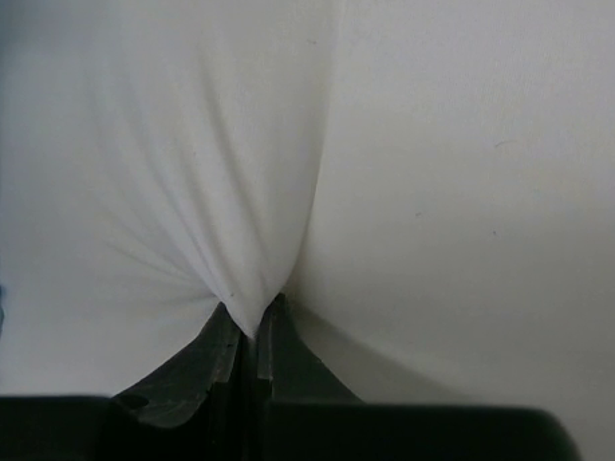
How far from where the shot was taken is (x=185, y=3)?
15.7cm

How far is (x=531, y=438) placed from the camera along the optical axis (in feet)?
0.108

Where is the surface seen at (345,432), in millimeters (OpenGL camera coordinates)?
(2, -12, -32)

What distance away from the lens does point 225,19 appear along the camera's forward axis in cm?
15.1

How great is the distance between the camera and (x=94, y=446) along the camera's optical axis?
31 millimetres

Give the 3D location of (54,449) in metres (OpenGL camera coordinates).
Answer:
(-0.015, -0.013, -0.031)

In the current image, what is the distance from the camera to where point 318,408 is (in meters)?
0.034

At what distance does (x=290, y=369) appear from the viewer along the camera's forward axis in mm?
90

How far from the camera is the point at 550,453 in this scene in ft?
0.106

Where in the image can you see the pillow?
(144, 122)

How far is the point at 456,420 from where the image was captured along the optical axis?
0.033m
